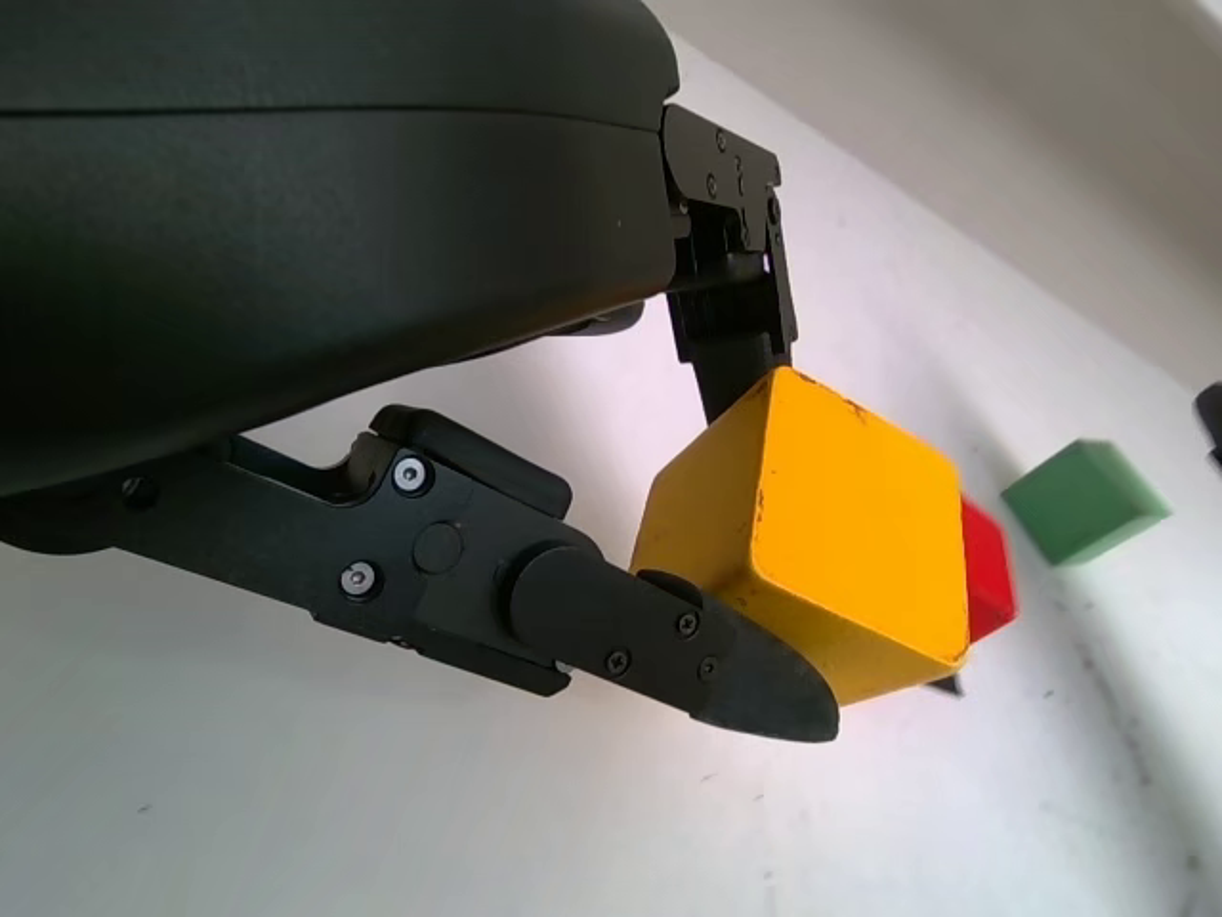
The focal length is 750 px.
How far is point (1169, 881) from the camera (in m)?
0.26
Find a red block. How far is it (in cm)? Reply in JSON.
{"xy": [990, 587], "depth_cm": 21.5}
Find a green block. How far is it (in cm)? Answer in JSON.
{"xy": [1083, 501], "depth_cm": 36.4}
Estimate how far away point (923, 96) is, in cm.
56.5
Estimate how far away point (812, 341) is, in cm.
37.7
